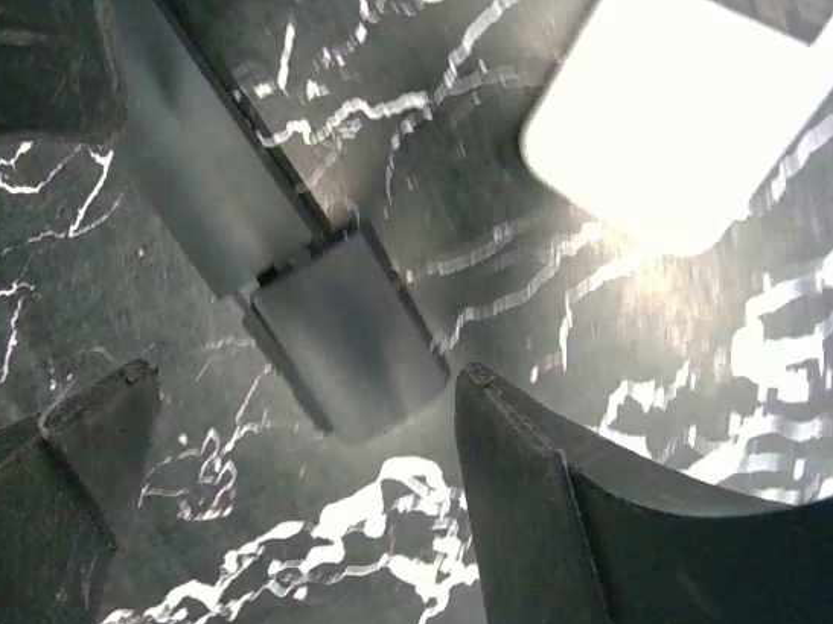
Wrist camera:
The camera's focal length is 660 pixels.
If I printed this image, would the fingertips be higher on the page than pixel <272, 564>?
Yes.
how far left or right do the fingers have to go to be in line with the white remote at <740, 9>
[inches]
Approximately 3.9 in right.
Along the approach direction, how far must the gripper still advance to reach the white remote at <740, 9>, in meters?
Approximately 0.059 m.
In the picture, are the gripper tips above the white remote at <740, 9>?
No.
